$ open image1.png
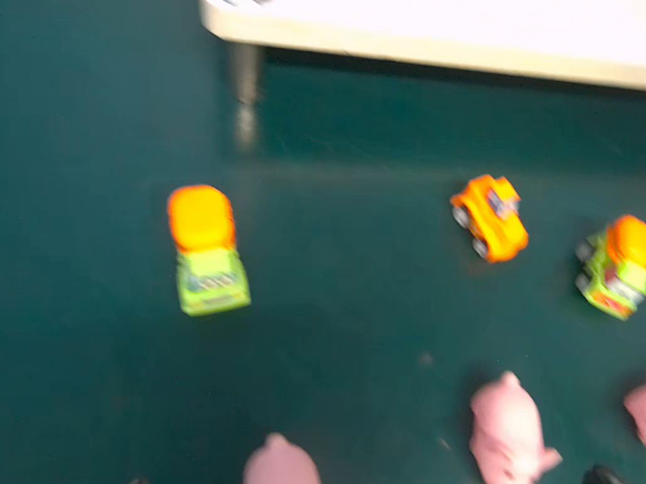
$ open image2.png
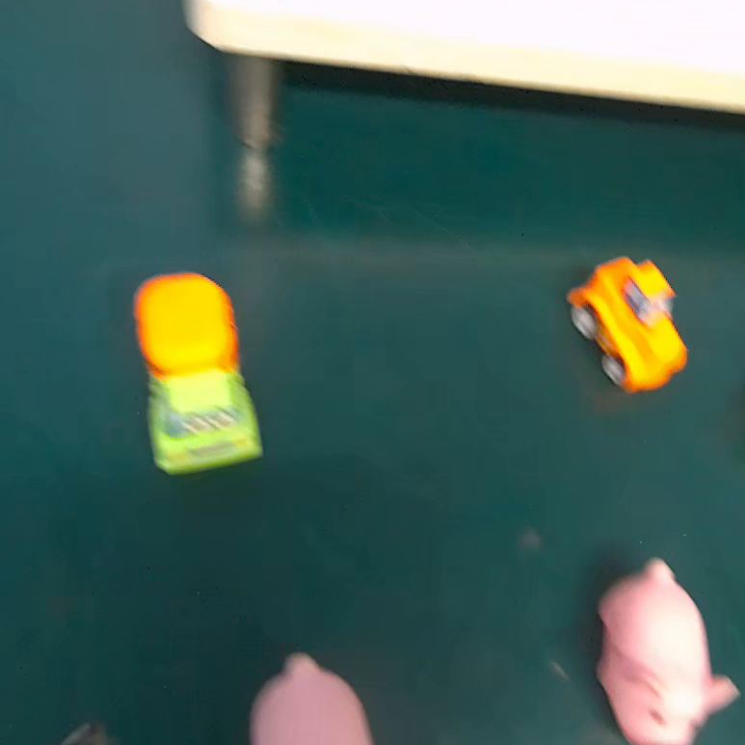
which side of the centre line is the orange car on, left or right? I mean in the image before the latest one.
right
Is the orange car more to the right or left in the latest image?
right
